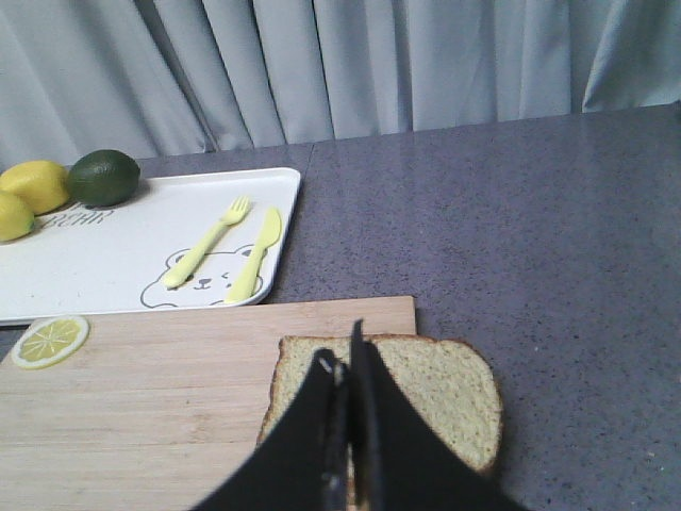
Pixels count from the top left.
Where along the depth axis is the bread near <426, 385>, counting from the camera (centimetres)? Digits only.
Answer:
32.2
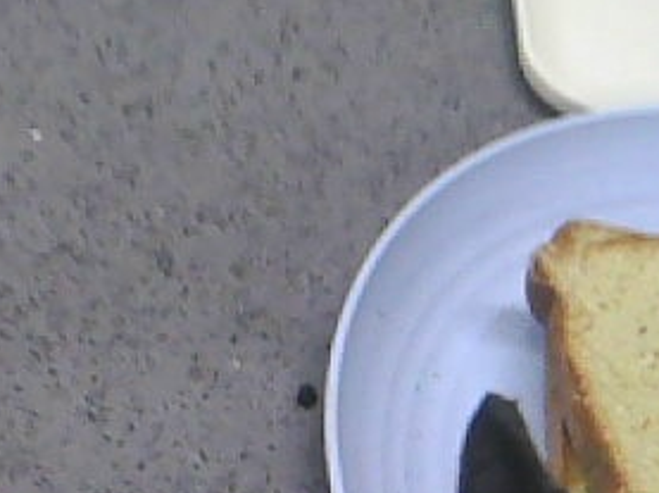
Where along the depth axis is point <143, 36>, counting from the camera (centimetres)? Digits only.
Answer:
37.5
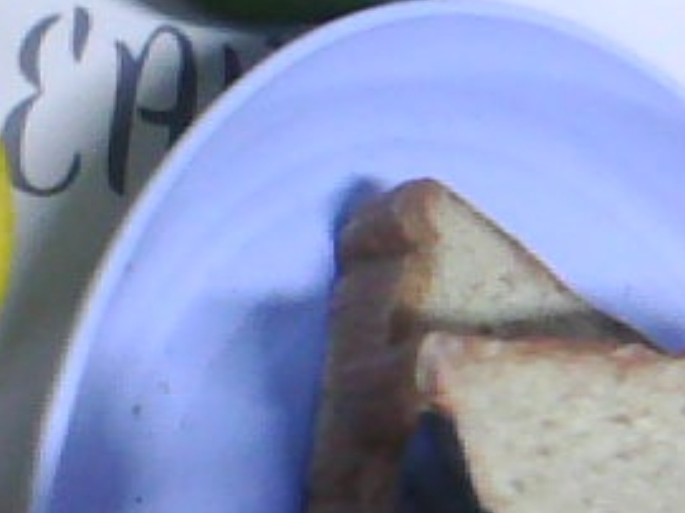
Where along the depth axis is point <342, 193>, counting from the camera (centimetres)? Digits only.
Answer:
21.3
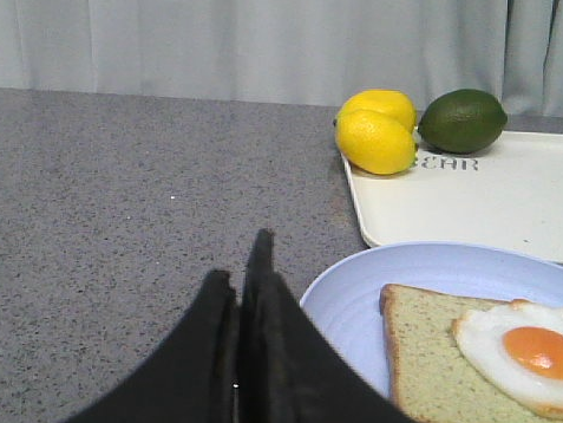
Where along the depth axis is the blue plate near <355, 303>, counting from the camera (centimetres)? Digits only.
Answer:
37.6
